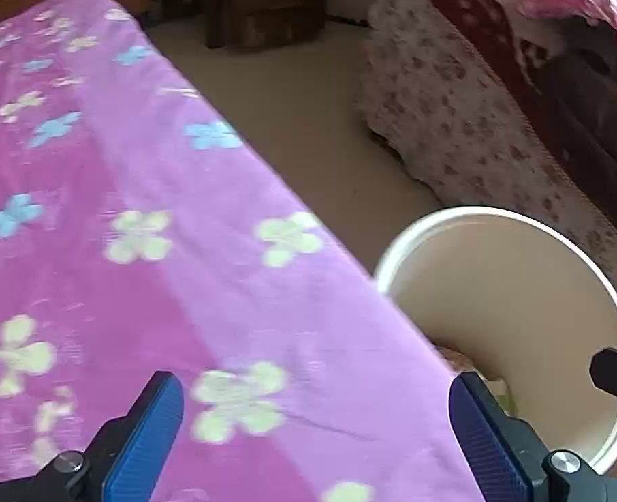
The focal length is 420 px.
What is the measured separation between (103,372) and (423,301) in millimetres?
365

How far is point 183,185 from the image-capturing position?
0.242 m

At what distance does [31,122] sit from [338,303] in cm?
28.6

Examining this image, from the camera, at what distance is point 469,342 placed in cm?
51.7

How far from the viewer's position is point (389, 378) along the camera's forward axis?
0.180 meters

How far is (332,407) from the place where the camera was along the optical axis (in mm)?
170

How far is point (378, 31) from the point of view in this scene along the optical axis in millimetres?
797

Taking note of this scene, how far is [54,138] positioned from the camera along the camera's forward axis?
264mm

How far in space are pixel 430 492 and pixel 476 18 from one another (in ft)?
2.141

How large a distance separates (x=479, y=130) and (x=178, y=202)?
2.009ft

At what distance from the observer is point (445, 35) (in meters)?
0.644

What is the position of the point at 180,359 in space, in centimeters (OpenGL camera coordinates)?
(-5.7, -4.8, -17.6)

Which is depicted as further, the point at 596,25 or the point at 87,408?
the point at 596,25

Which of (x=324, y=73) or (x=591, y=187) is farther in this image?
(x=324, y=73)

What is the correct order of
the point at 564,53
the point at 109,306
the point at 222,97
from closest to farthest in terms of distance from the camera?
the point at 109,306 → the point at 564,53 → the point at 222,97

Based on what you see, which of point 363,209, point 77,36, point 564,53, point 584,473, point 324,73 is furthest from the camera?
point 324,73

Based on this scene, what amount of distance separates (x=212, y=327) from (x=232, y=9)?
4.041 feet

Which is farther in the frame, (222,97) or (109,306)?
(222,97)

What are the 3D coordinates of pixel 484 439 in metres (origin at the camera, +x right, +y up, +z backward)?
(0.040, -0.042, -0.082)

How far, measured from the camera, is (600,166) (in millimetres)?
457

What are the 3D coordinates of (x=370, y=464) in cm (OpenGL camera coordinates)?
(2.5, -8.7, -15.5)

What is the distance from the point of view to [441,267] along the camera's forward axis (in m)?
0.412

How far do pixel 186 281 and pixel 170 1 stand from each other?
1622 mm
